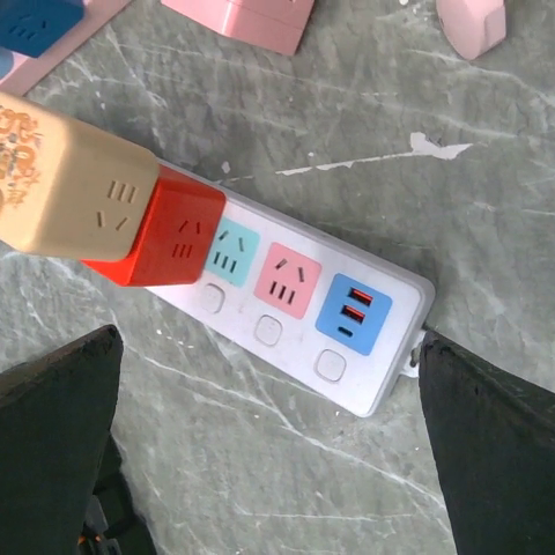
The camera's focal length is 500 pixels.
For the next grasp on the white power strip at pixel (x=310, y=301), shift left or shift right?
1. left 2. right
2
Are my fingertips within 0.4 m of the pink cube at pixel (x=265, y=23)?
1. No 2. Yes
2
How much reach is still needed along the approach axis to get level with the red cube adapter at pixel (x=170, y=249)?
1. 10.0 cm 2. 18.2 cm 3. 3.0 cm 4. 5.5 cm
1
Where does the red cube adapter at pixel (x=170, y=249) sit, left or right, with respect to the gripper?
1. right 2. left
2
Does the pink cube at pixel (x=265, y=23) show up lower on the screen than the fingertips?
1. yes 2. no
2
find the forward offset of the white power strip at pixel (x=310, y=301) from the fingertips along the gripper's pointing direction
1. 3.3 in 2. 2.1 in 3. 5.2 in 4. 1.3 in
1
